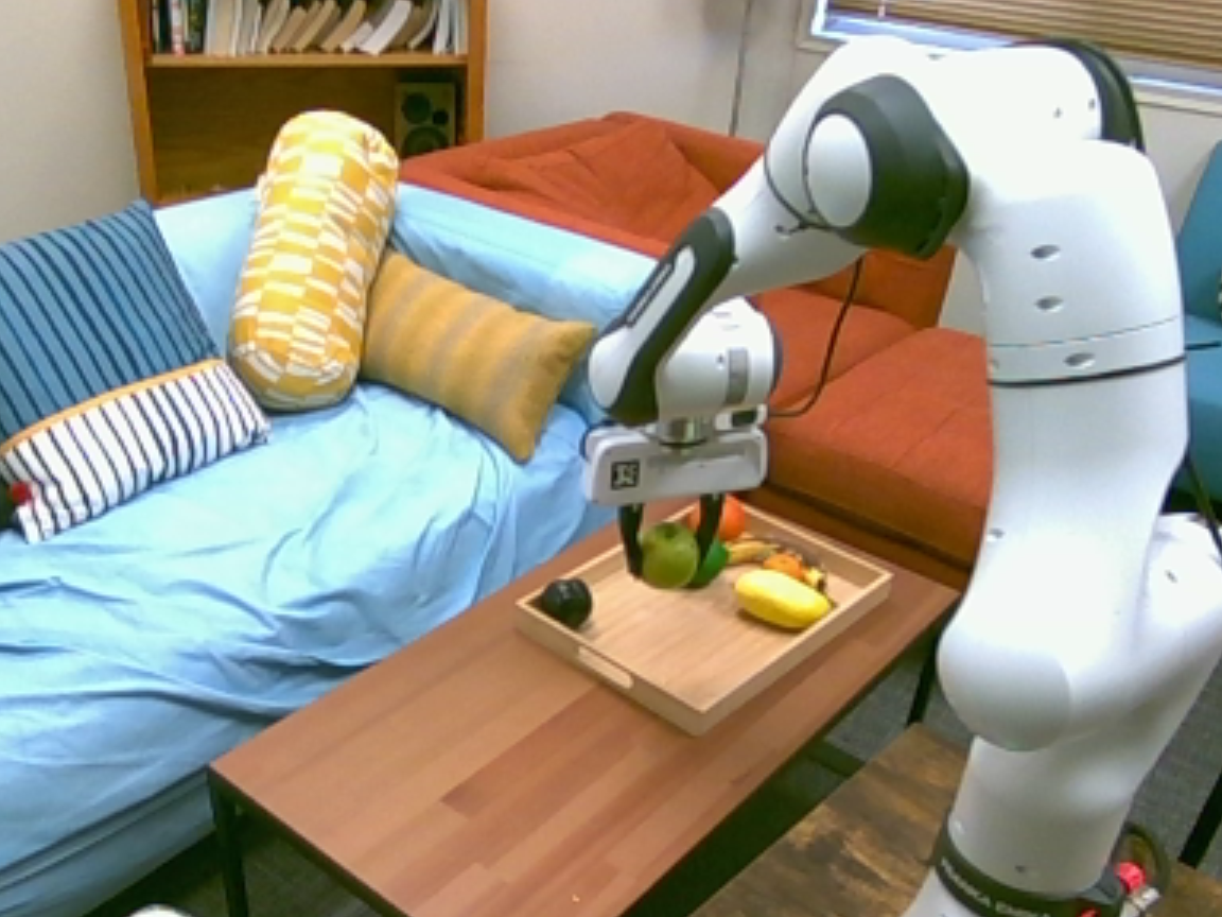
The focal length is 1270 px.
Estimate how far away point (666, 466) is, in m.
1.335
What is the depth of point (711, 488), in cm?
136.0
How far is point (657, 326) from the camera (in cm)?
109.1
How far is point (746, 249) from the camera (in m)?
0.996
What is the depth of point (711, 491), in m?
1.363
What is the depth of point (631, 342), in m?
1.130
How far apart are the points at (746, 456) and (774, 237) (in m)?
0.396
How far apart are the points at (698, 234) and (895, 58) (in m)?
0.200
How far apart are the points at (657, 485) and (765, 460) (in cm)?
12.1
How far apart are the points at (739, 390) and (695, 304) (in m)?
0.155
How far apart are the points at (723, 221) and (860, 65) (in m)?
0.162
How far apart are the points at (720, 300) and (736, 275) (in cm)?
3.1
